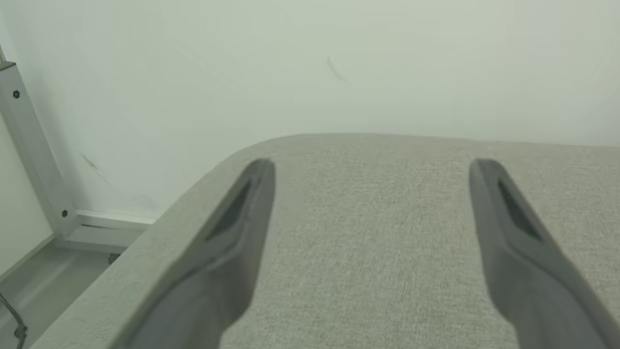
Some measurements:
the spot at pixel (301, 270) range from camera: 32.4 cm.
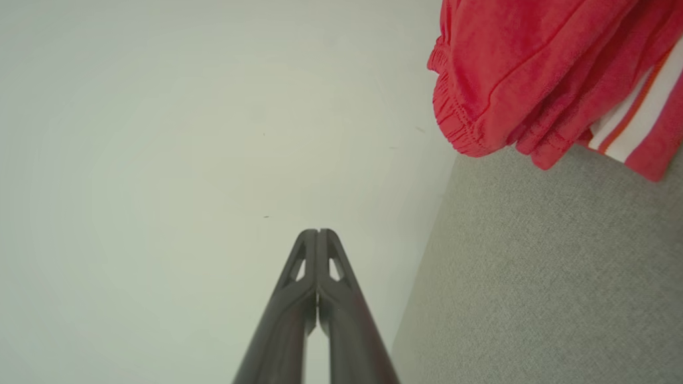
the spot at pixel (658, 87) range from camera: 12.8 cm.
